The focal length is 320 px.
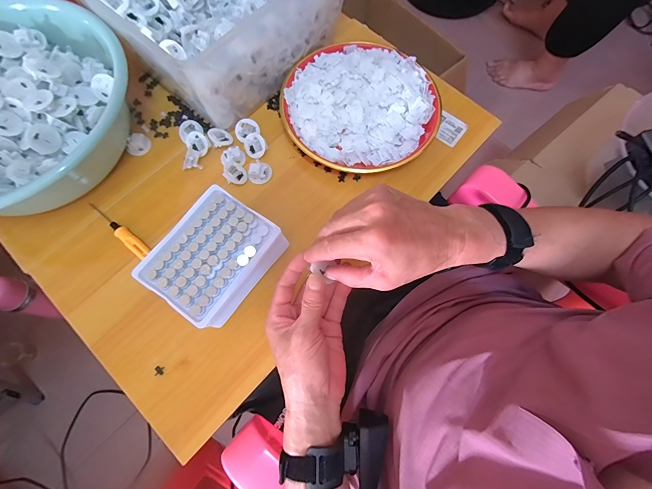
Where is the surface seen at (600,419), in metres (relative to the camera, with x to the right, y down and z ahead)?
(0.149, 0.095, 0.174)

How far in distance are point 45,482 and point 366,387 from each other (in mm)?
813

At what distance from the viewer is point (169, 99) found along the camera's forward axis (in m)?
0.458

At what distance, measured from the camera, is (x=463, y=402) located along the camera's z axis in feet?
0.905

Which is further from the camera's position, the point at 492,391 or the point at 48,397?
the point at 48,397

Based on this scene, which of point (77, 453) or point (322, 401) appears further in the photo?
point (77, 453)

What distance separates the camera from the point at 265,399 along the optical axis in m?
0.389

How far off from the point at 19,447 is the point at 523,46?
72.19 inches

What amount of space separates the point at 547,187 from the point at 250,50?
48.0cm

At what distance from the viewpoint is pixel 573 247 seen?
313 mm

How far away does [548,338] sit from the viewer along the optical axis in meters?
0.277

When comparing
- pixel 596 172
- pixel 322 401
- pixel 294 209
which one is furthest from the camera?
pixel 596 172

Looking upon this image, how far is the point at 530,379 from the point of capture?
0.242m

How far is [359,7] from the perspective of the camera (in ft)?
3.279

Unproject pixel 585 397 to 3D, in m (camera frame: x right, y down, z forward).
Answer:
(0.157, 0.093, 0.193)

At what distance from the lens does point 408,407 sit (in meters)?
0.313

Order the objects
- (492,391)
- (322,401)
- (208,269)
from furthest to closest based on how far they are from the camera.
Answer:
(208,269) > (322,401) > (492,391)

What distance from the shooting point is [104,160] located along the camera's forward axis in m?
0.464

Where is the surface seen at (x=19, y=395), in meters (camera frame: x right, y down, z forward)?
(-0.680, 0.335, 0.708)

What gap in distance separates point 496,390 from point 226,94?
0.419 m

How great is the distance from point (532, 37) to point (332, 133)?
112.8 cm

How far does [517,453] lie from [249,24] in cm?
49.1

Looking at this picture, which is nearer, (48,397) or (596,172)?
(596,172)
